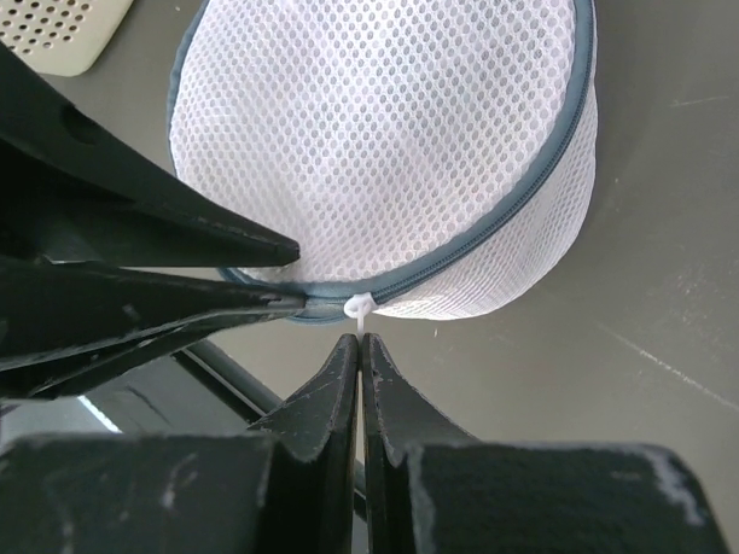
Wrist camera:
Work out how far pixel (103, 456) is from the camera's viewpoint. Give it in cm. No need to be exact. Return JSON.
=> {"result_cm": 3}
Compute the depth of pixel (251, 319) in camera coordinates. Give it in cm. No need to be exact. Return JSON.
=> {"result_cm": 15}
Work out how far pixel (716, 270) is from the camera's viewpoint. Give it in cm. No need to be exact. Return JSON.
=> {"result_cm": 23}
Report the depth value at pixel (402, 101). Give it in cm. No need to be exact. Return JSON.
=> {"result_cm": 17}
what is distance of pixel (704, 296) to the camera
Give it in cm. No need to be exact. Return JSON.
=> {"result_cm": 24}
In this picture, how far from the camera is pixel (280, 301)? Give it in cm. No need to be exact. Return JSON.
=> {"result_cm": 15}
